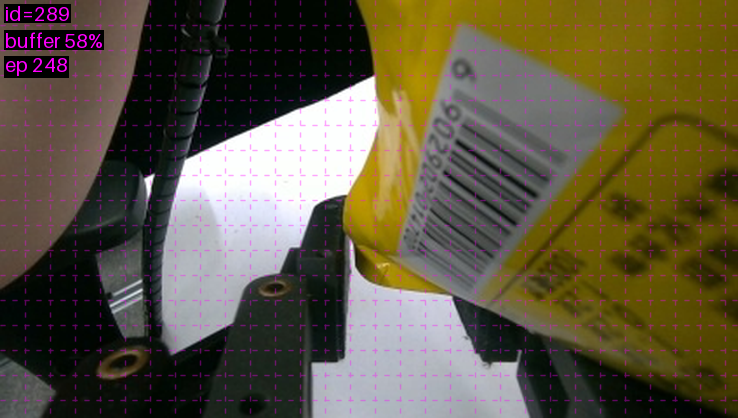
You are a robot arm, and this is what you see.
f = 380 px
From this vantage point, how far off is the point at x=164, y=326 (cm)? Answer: 24.5 centimeters
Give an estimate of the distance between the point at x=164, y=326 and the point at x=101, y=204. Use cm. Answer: 8.7 centimeters
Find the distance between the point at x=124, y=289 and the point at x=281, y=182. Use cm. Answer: 113.4 centimeters
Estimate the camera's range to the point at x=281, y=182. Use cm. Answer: 32.6 centimeters
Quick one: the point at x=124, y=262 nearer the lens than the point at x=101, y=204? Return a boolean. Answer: false
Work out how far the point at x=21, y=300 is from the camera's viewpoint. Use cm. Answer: 23.9 centimeters
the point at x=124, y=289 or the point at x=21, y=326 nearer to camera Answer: the point at x=21, y=326
